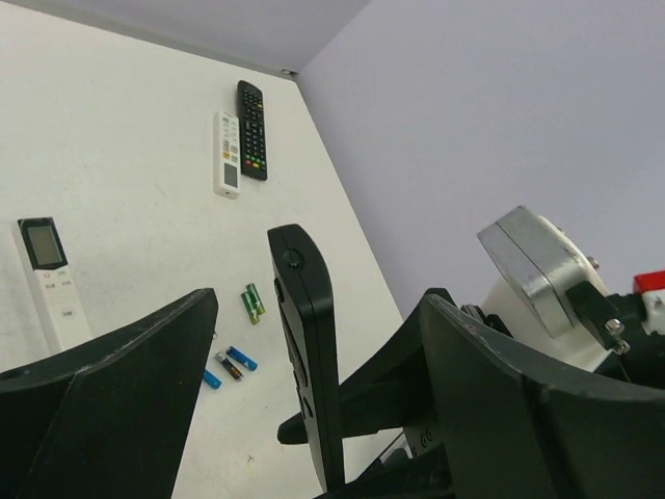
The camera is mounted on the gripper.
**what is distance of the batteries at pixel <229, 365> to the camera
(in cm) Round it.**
48

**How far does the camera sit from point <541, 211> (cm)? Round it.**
65

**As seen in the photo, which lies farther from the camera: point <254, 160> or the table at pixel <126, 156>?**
point <254, 160>

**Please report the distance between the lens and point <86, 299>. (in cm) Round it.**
40

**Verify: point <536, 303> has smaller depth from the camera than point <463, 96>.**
yes

